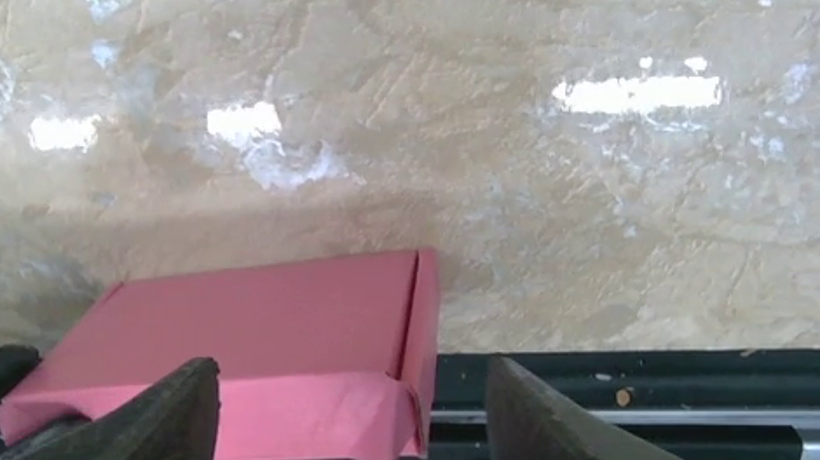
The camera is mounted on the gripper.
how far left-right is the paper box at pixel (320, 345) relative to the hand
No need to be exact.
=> Left 9mm.
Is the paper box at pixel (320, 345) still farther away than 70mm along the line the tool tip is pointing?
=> No.
